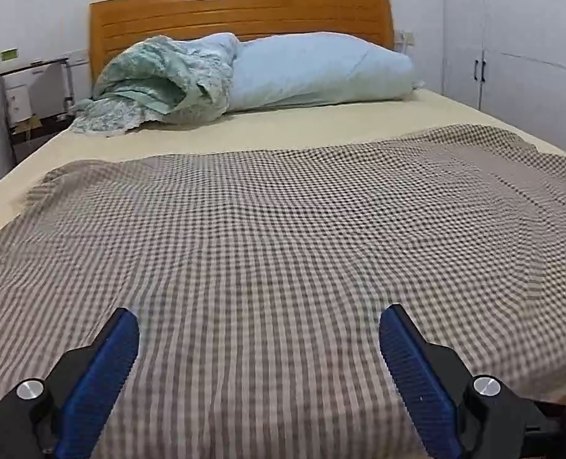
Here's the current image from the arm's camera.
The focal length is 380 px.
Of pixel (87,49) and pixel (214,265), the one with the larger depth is pixel (87,49).
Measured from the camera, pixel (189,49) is 1.2 m away.
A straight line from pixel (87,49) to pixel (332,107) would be 1.4 m long.
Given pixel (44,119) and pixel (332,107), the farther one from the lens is pixel (44,119).
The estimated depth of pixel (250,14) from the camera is 1.8 m.
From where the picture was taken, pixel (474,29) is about 1.8 m away.
